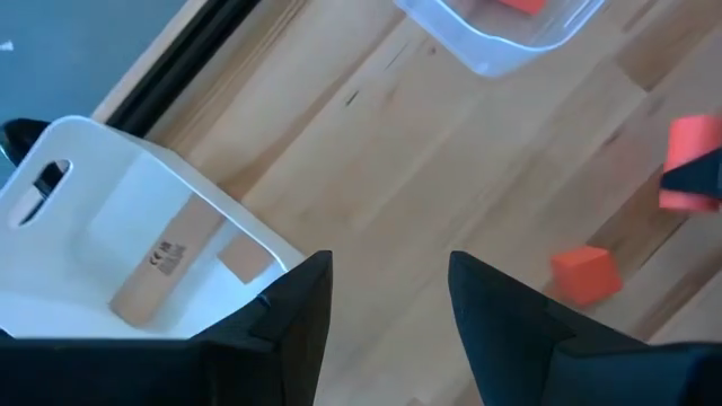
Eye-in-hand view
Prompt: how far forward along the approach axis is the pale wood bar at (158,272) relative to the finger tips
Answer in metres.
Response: About 0.152 metres.

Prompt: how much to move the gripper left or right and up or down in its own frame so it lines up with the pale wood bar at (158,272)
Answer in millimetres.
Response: Left 171 millimetres, down 90 millimetres.

